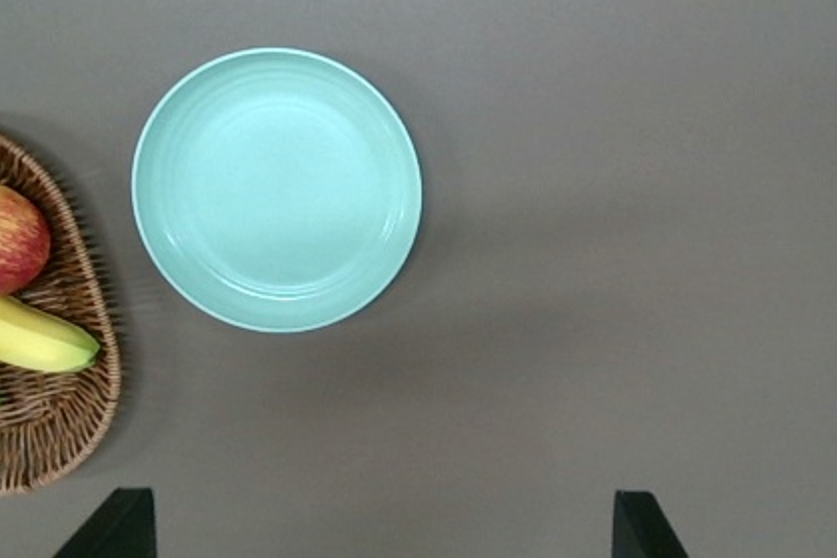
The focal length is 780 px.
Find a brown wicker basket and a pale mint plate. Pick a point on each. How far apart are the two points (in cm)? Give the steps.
Brown wicker basket: at (50, 421), depth ≈ 56.3 cm
Pale mint plate: at (276, 175), depth ≈ 54.2 cm
Difference in the image plane ≈ 24.7 cm
Depth difference = 56.3 - 54.2 = 2.1 cm
Distance = sqrt(difference in the image plane^2 + depth difference^2) = sqrt(24.7^2 + 2.1^2) = 24.8 cm
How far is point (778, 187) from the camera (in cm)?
55.9
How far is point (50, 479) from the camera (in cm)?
54.9
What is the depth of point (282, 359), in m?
0.57
